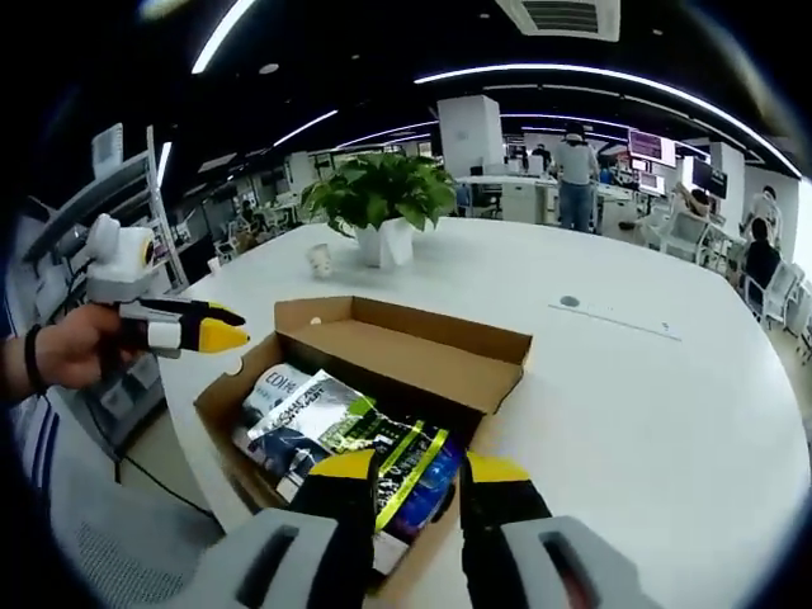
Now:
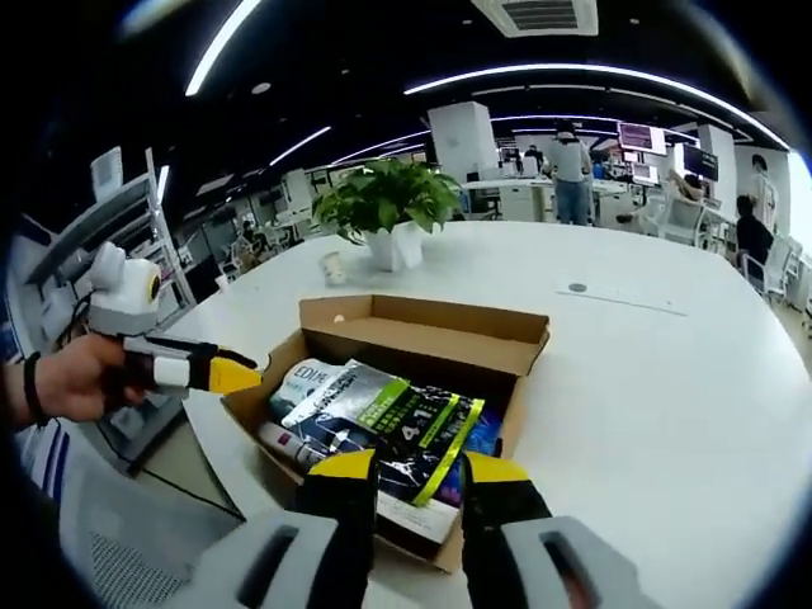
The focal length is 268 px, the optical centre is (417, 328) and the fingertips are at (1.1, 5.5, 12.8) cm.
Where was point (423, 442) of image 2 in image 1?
[381, 470]
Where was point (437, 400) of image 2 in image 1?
[400, 425]
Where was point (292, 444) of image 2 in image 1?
[258, 455]
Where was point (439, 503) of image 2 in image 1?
[389, 535]
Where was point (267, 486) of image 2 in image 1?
[239, 494]
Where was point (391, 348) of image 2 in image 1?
[358, 365]
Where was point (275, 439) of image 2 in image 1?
[245, 445]
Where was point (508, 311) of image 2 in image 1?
[491, 327]
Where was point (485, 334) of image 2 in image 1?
[465, 349]
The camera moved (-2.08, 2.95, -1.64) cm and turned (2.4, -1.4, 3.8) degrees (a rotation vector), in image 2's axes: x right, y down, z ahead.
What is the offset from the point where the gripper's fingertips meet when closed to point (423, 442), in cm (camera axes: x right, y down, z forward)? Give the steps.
Same point in image 1: (381, 470)
Lens distortion: too large to triangulate
Estimated depth ≈ 19.5 cm
Right of the camera ≈ 0.4 cm
Down from the camera ≈ 8.8 cm
Offset = (right, down, depth) − fingertips = (0.4, 8.8, 19.5) − (1.1, 5.5, 12.8) = (-0.7, 3.3, 6.7) cm
Between the fingers? no
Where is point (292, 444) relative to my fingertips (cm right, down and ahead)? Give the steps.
Same point in image 1: (258, 455)
Lens distortion: too large to triangulate
Estimated depth ≈ 25.1 cm
Right of the camera ≈ -13.7 cm
Down from the camera ≈ 12.7 cm
Offset = (right, down, depth) − fingertips = (-13.7, 12.7, 25.1) − (1.1, 5.5, 12.8) = (-14.8, 7.2, 12.3) cm
Between the fingers? no
